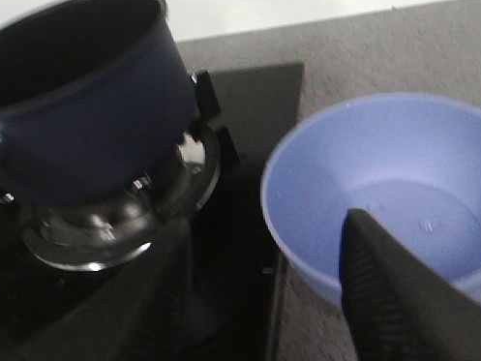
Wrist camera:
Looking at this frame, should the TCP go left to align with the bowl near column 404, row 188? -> no
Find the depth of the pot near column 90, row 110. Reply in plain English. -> Somewhere near 28.4cm.
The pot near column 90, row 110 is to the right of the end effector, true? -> no
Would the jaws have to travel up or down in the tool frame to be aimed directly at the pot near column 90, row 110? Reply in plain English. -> It's down in the gripper's frame.
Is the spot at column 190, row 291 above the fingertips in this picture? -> No.
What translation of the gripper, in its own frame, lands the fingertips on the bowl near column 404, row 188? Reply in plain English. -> Go 10.0cm right, 9.4cm down and 19.8cm forward.
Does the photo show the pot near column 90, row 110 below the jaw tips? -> No.
